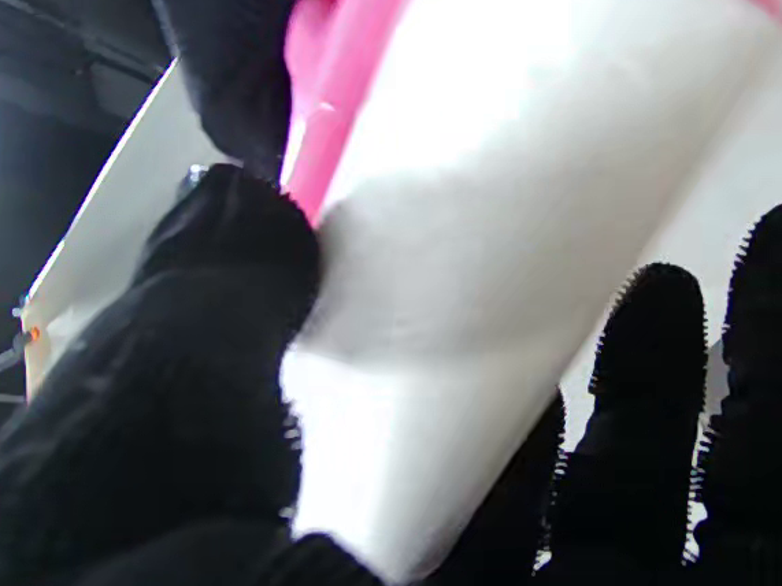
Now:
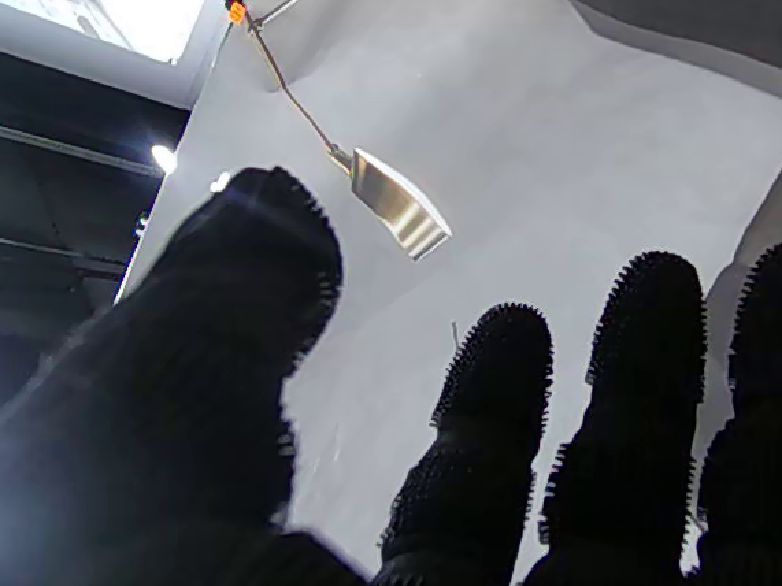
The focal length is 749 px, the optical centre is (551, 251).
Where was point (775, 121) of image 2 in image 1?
out of view
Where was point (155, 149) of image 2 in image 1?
out of view
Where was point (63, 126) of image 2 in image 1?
out of view
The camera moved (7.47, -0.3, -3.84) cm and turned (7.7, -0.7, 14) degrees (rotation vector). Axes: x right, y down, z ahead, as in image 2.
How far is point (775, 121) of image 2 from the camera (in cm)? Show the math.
Match in image 1: out of view, so can't triangulate
Estimated depth ≈ 59.0 cm
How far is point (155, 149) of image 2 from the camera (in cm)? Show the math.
Match in image 1: out of view, so can't triangulate
Estimated depth ≈ 605.9 cm
